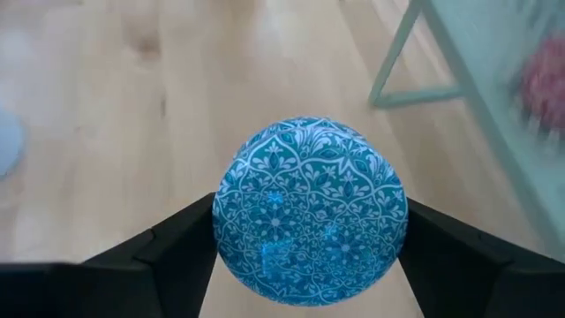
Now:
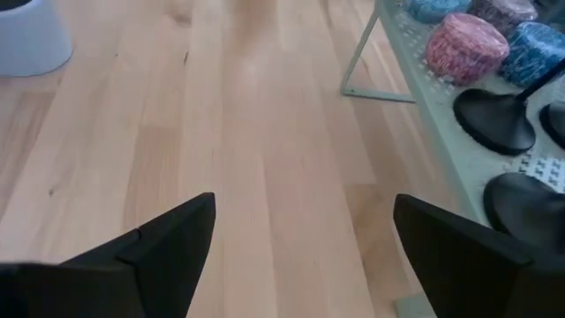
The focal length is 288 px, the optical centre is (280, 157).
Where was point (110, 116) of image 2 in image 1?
[88, 222]
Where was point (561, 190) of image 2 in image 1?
out of view
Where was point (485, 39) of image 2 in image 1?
out of view
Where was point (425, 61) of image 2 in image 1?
[520, 98]
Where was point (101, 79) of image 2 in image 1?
[67, 170]
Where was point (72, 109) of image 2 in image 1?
[41, 225]
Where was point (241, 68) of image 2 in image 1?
[235, 102]
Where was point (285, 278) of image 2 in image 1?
out of view
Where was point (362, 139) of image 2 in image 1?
[411, 171]
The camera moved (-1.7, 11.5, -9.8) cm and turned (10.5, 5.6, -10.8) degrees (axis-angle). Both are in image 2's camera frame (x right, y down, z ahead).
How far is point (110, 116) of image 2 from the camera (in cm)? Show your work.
Match in image 1: (88, 222)
Lens distortion: small
With the camera's turn undone = (88, 222) rotated by (-10.5, -5.6, 10.8) degrees = (17, 242)
Disparity in y = 242 - 116 = 126 px
Pixels from centre = 242 - 157 = 85 px
Depth = (focal length * move down - pixels from centre * move ahead) / disparity = (288 * 11.5 - 85 * (-9.8)) / 126 = (3312 - (-833)) / 126 = 4145 / 126 = 32.9 cm
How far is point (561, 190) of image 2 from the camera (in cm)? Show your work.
Match in image 1: out of view, so can't triangulate
Depth by eye: about 21.8 cm
